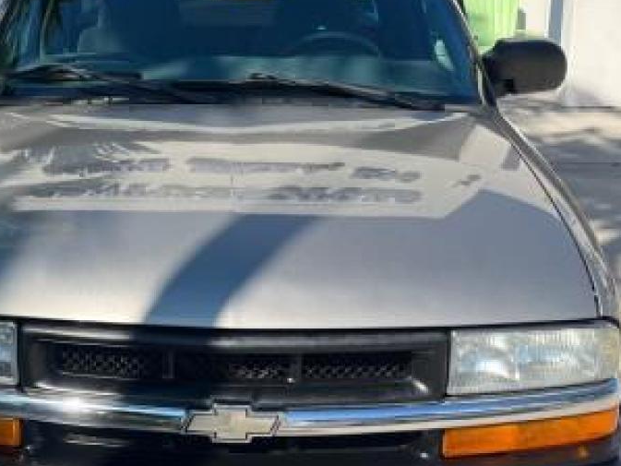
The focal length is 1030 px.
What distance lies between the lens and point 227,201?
8.19 ft

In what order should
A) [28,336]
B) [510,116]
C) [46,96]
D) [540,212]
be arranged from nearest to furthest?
[28,336] → [540,212] → [46,96] → [510,116]

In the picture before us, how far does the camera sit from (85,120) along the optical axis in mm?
3163

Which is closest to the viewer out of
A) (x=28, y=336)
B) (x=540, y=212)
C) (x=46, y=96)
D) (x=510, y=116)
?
(x=28, y=336)

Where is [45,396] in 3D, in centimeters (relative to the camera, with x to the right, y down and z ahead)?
(-58, 36, 223)

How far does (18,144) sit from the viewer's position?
2946mm

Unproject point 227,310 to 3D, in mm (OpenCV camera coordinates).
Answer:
(-177, 164, 2177)

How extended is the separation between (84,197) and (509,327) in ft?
3.46

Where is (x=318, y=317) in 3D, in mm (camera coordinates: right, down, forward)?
(15, 179, 2195)

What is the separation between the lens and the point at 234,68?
11.6ft

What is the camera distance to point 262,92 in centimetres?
342

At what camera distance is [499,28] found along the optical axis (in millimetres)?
13105

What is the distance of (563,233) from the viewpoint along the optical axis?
8.40 ft

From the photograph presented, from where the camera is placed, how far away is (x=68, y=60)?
3547 millimetres

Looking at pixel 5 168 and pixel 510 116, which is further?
pixel 510 116

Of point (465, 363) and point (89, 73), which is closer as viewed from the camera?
point (465, 363)

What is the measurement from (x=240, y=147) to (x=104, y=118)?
0.52 m

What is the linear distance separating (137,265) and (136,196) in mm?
314

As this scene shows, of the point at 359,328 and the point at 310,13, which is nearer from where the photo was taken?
the point at 359,328

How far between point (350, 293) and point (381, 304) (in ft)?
0.23

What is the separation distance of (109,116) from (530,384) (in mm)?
1552

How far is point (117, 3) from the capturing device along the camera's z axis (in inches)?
145

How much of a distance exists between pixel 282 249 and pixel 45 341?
0.56m
